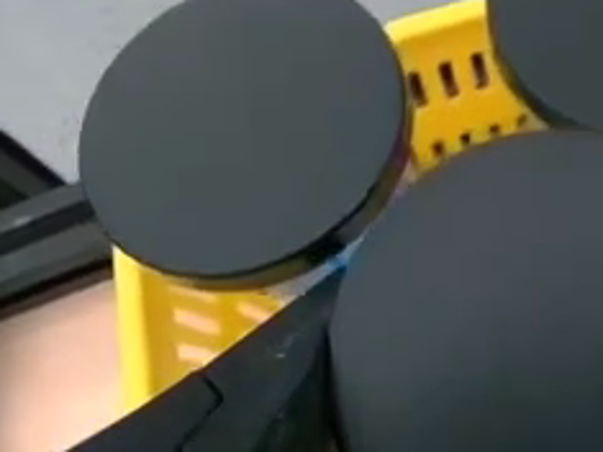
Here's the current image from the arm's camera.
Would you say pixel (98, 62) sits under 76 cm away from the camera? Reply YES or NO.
NO.
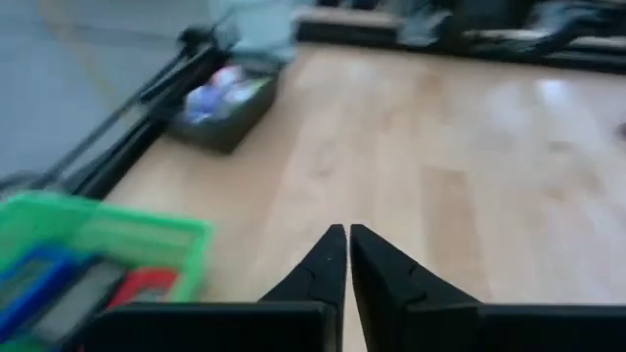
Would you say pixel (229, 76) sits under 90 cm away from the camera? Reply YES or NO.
YES.
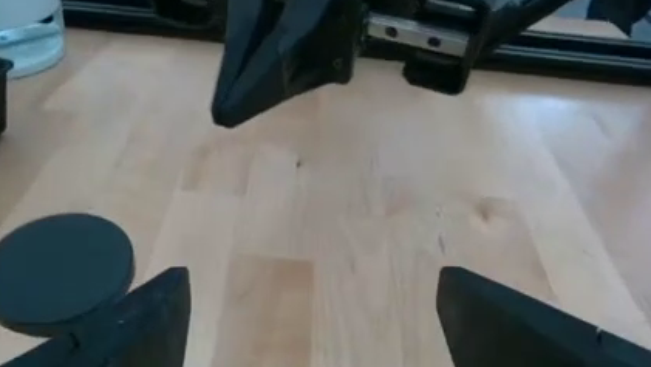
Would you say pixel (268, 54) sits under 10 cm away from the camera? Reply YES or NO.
NO.
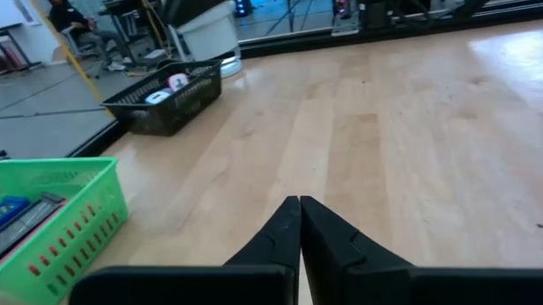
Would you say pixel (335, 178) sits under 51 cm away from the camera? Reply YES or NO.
YES.
